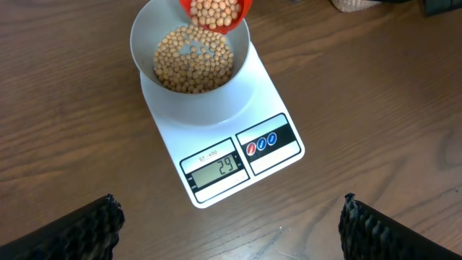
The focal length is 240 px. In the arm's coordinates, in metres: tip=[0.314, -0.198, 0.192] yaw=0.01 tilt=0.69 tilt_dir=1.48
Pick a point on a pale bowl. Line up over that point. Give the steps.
Pale bowl: at (145, 29)
Where the gripper would land: (217, 194)
Gap right in the picture ≈ -0.082 m
Gap up in the picture ≈ 0.169 m
Picture right, in the arm's axes = (cos(yaw), sin(yaw)) = (cos(0.01), sin(0.01)) = (1.000, 0.010)
Picture up, in the arm's axes = (-sin(yaw), cos(yaw)) = (-0.010, 1.000)
Move = gap right × picture right + gap up × picture up = -0.082 × (1.000, 0.010) + 0.169 × (-0.010, 1.000) = (-0.084, 0.168) m
Goal = tip + move = (0.314, -0.198) + (-0.084, 0.168) = (0.230, -0.030) m
Distance to move = √((-0.084)² + 0.168²) = 0.188 m
Lined up before moving (within 0.02 m)? 0.188 ≥ 0.02, so no
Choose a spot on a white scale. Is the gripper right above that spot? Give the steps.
White scale: at (281, 162)
Where the gripper would land: (217, 194)
Gap right in the picture ≈ 0.078 m
Gap up in the picture ≈ 0.038 m
Picture right, in the arm's axes = (cos(yaw), sin(yaw)) = (cos(0.01), sin(0.01)) = (1.000, 0.010)
Picture up, in the arm's axes = (-sin(yaw), cos(yaw)) = (-0.010, 1.000)
Move = gap right × picture right + gap up × picture up = 0.078 × (1.000, 0.010) + 0.038 × (-0.010, 1.000) = (0.078, 0.039) m
Goal = tip + move = (0.314, -0.198) + (0.078, 0.039) = (0.392, -0.159) m
Distance to move = √(0.078² + 0.039²) = 0.087 m
Lined up (within 0.02 m)? 0.087 ≥ 0.02, so no
